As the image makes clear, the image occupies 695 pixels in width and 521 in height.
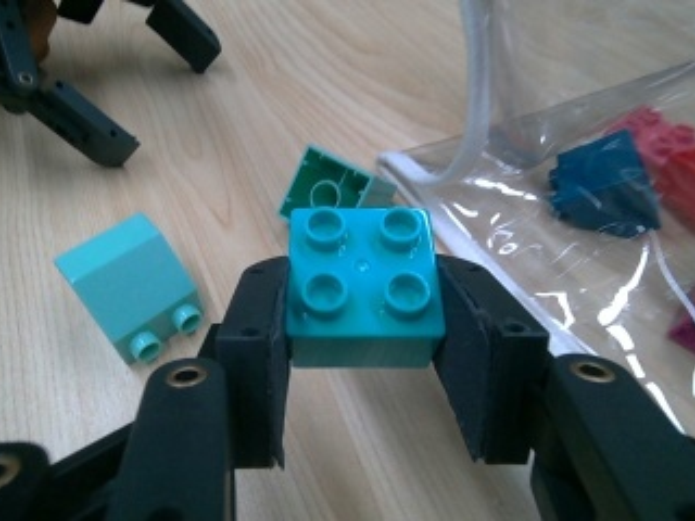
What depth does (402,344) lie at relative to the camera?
0.309 ft

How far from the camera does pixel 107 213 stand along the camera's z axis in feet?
0.649

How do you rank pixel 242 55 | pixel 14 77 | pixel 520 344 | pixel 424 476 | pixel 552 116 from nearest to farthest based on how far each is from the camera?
1. pixel 520 344
2. pixel 424 476
3. pixel 14 77
4. pixel 552 116
5. pixel 242 55

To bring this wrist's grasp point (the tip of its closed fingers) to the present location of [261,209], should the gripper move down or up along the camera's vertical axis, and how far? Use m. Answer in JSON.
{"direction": "up", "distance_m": 0.029}

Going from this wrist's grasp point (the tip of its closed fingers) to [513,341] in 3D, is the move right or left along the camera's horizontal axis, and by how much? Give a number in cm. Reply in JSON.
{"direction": "right", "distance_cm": 2.2}

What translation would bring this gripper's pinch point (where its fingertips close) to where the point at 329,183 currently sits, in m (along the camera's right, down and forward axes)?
(-0.010, -0.037, 0.071)

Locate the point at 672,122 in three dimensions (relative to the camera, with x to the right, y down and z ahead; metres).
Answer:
(0.171, -0.073, 0.257)

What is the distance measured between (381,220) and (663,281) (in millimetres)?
146

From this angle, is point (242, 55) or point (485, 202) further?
point (242, 55)

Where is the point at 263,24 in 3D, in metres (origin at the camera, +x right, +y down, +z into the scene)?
(-0.056, -0.158, 0.312)

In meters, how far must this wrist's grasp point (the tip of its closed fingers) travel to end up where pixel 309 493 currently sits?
0.065

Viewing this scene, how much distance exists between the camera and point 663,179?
8.61 inches

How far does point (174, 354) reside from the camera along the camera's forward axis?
0.520 feet

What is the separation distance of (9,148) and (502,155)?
0.238 metres

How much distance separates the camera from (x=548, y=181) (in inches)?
8.63

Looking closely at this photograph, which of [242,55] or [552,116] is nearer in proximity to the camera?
[552,116]

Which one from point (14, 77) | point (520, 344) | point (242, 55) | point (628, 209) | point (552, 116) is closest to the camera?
point (520, 344)

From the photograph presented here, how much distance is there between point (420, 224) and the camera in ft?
0.331

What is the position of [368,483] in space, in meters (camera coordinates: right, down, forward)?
(0.006, 0.065, 0.137)

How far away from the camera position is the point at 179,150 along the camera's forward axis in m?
0.226

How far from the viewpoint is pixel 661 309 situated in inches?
7.12

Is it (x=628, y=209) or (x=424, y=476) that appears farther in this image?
(x=628, y=209)

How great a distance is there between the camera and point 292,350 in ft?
0.310

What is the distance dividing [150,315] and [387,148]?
13.9 cm

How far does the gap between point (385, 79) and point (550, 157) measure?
0.346ft

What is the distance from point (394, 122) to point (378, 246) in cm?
16.1

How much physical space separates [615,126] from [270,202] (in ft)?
0.572
